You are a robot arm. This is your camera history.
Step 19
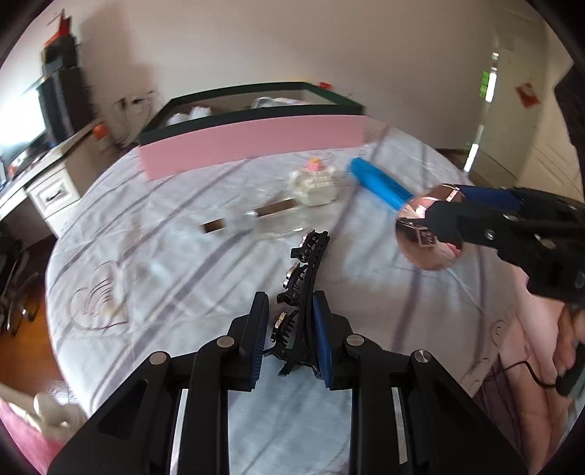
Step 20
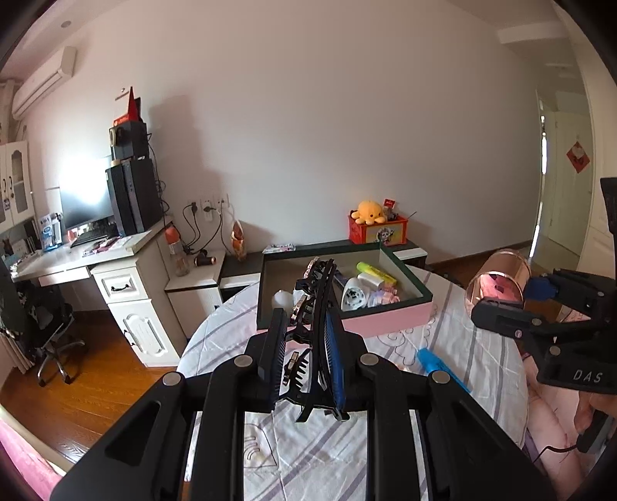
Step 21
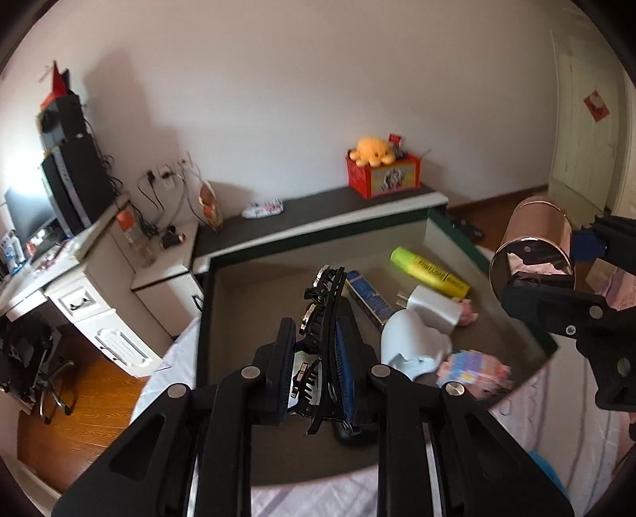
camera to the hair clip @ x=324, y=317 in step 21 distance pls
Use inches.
Roughly 4.7 in.
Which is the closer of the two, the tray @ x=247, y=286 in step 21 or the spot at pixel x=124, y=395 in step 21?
I'd say the tray @ x=247, y=286 in step 21.
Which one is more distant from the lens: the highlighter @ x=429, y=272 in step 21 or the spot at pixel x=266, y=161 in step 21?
I'd go with the spot at pixel x=266, y=161 in step 21.
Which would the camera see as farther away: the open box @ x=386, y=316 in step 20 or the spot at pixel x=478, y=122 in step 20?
the spot at pixel x=478, y=122 in step 20
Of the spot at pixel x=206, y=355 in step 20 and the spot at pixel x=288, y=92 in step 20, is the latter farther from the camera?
yes
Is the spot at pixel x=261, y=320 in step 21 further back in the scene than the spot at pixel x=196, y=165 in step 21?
no
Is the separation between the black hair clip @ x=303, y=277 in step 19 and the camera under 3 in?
no
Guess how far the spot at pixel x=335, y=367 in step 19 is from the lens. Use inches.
I'd say 2.7 in.
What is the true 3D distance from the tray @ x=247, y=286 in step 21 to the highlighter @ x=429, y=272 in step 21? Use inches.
Approximately 8.5 in.
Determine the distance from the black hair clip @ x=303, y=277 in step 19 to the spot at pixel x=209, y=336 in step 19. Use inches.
Best guess: 2.5 in.
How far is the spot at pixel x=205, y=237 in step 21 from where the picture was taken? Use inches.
Looks like 41.7 in.
